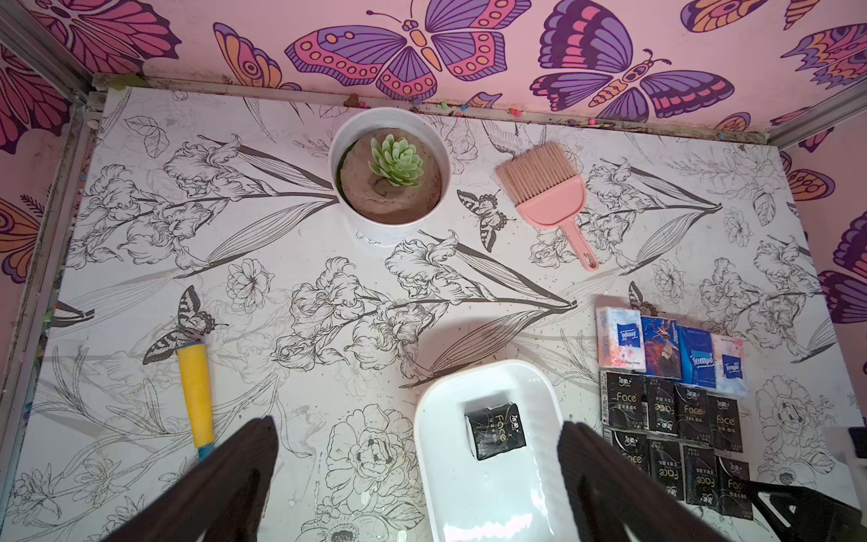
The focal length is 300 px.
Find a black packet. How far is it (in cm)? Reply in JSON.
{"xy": [495, 424], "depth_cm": 35.9}
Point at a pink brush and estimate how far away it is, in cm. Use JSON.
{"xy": [543, 185], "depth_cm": 46.3}
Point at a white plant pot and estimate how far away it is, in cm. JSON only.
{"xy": [384, 117], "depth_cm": 33.6}
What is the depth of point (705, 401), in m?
0.405
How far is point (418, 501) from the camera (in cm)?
35.4
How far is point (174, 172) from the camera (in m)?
0.396
